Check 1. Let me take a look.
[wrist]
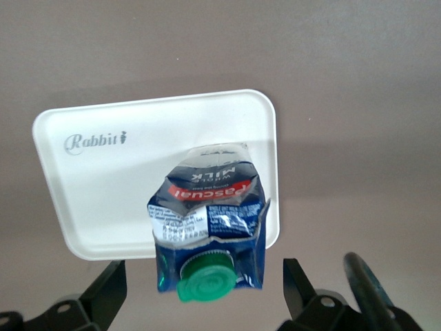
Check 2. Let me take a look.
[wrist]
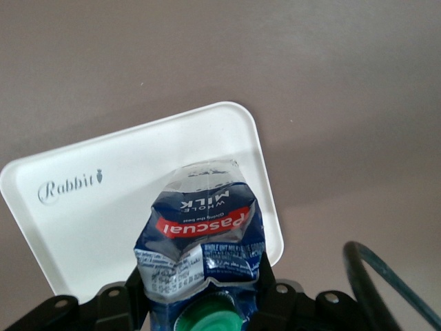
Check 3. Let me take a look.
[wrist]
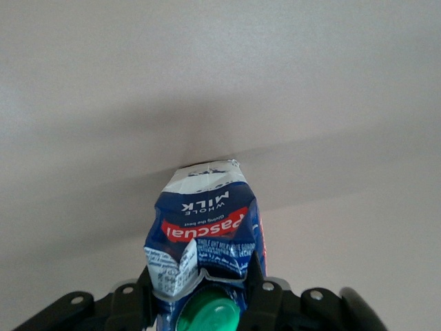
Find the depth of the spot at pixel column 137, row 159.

Measured from the camera, the spot at pixel column 137, row 159 is 0.300 metres away.

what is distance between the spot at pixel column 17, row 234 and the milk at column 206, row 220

The distance separating the spot at pixel column 17, row 234 and the milk at column 206, row 220 is roughly 0.291 metres.

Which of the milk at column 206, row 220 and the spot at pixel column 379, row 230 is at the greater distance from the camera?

In terms of distance to the camera, between the milk at column 206, row 220 and the spot at pixel column 379, row 230 the larger belongs to the spot at pixel column 379, row 230.

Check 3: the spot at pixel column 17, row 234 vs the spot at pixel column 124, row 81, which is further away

From the camera's viewpoint, the farther of the spot at pixel column 17, row 234 and the spot at pixel column 124, row 81 is the spot at pixel column 17, row 234.

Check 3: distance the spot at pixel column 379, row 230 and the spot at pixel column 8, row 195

The Euclidean distance from the spot at pixel column 379, row 230 to the spot at pixel column 8, row 195 measures 0.458 metres.

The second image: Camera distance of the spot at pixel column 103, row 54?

The spot at pixel column 103, row 54 sits 0.282 metres from the camera.

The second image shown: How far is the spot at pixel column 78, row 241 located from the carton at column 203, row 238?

The distance of the spot at pixel column 78, row 241 from the carton at column 203, row 238 is about 0.272 metres.

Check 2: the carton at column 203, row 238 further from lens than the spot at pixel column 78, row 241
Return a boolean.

false

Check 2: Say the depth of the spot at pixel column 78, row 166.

In camera coordinates, the spot at pixel column 78, row 166 has a depth of 0.307 metres.

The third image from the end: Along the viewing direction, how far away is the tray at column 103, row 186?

The estimated depth of the tray at column 103, row 186 from the camera is 0.355 metres.

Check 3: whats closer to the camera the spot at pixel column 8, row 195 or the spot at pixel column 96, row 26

Between the spot at pixel column 8, row 195 and the spot at pixel column 96, row 26, the one more in the foreground is the spot at pixel column 96, row 26.

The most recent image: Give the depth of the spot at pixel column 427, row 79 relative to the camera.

The spot at pixel column 427, row 79 appears at a camera distance of 0.292 metres.

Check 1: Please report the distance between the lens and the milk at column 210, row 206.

From the lens, the milk at column 210, row 206 is about 0.168 metres away.

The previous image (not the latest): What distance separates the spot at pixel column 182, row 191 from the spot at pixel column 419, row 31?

A string stretched from the spot at pixel column 182, row 191 to the spot at pixel column 419, row 31 would measure 0.309 metres.

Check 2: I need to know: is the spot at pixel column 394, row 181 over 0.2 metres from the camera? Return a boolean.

true

